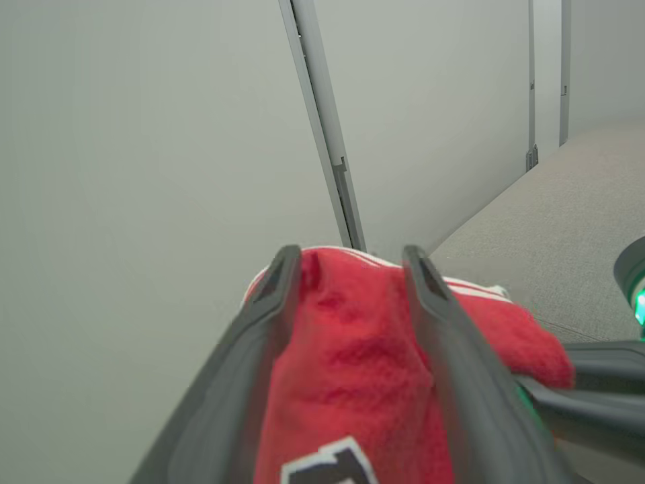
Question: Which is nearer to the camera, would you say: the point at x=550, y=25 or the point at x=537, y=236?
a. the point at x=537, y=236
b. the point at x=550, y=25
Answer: a.

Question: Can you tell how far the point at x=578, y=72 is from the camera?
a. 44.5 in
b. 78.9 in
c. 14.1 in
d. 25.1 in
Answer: a.

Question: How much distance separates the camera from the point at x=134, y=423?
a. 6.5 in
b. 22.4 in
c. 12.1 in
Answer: b.

